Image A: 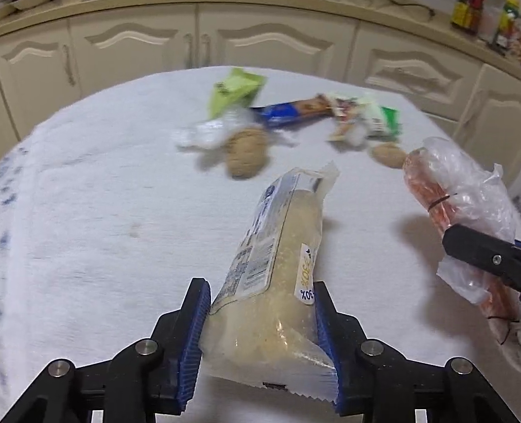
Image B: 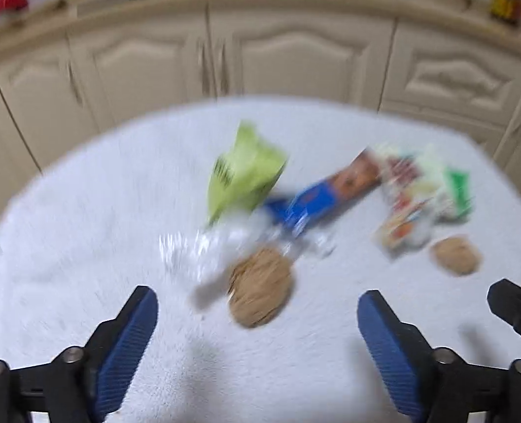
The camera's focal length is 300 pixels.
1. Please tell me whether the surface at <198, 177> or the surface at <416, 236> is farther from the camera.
the surface at <198, 177>
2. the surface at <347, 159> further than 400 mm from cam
no
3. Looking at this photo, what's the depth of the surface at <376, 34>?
546 mm
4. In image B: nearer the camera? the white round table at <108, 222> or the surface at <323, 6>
the white round table at <108, 222>
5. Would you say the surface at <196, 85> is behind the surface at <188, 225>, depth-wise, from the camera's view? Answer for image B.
yes
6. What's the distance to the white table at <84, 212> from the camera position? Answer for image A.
229 mm
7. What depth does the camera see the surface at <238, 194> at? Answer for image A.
251 mm
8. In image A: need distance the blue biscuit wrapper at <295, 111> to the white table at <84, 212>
230 mm
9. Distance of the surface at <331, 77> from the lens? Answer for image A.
753 mm
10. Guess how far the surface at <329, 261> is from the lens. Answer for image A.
215 mm
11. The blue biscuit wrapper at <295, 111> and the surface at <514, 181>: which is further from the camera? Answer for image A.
the surface at <514, 181>
